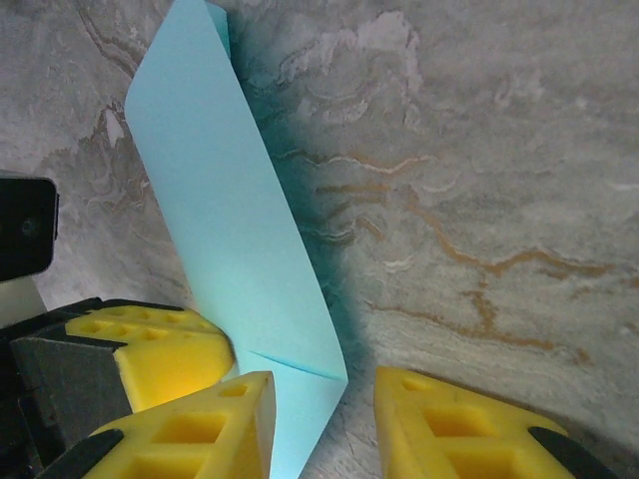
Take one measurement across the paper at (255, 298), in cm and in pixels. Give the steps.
Real size ≈ 14.5 cm
Opposite edges: (161, 25), (310, 454)
Apparent size = √((310 − 161)² + (454 − 25)²) = 454 px
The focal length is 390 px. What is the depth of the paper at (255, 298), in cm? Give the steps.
Distance from the camera = focal length × real size / apparent size = 390 × 14.5 / 454 = 12.5 cm
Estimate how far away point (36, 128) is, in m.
0.32
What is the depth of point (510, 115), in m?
0.07
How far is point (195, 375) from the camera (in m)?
0.14
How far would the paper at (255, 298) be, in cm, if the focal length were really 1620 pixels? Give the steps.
Distance from the camera = focal length × real size / apparent size = 1620 × 14.5 / 454 = 51.7 cm
